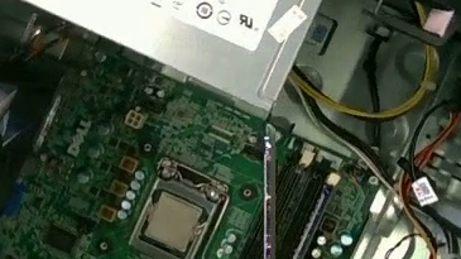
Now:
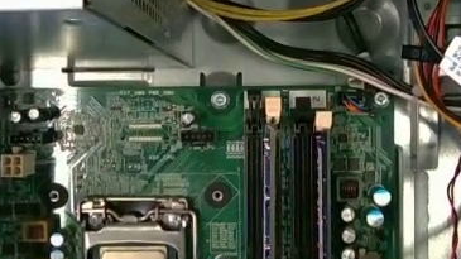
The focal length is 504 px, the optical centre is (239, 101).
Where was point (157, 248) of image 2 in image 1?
[196, 207]
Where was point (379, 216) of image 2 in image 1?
[339, 250]
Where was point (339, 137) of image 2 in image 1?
[337, 191]
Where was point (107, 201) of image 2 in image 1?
[179, 165]
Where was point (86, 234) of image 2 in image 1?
[157, 179]
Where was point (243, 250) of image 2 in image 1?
[247, 233]
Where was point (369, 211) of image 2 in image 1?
[334, 244]
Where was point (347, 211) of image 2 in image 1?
[322, 238]
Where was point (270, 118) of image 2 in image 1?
[302, 163]
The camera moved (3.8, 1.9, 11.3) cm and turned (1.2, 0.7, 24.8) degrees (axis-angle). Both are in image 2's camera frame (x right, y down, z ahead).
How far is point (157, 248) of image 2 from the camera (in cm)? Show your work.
Same point in image 1: (196, 207)
Lens distortion: small
Corrected for the turn = (196, 207) rotated by (-1.2, -0.7, -24.8) degrees = (241, 227)
Shift in x = 241 - 157 = 84 px
Pixels from centre = 241 - 239 = 2 px
Depth = (focal length * move right - pixels from centre * move ahead) / shift = (504 * 3.8 - 2 * 11.3) / 84 = (1915.2 - 22.6) / 84 = 1892.6 / 84 = 22.5 cm
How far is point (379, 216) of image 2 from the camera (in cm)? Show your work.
Same point in image 1: (339, 250)
Lens distortion: small
Corrected for the turn = (339, 250) rotated by (-1.2, -0.7, -24.8) degrees = (389, 206)
Shift in x = 389 - 379 = 10 px
Pixels from centre = 389 - 239 = 150 px
Depth = (focal length * move right - pixels from centre * move ahead) / shift = (504 * 3.8 - 150 * 11.3) / 10 = (1915.2 - 1695) / 10 = 220.2 / 10 = 22.0 cm
